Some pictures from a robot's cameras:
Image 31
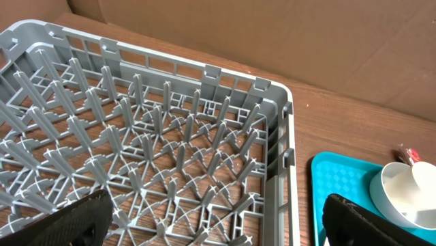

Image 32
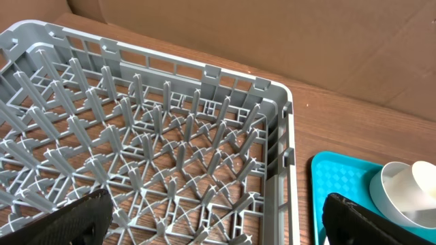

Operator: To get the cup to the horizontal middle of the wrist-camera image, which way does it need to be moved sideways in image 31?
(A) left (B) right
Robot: (A) left
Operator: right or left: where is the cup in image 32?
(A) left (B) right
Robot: (B) right
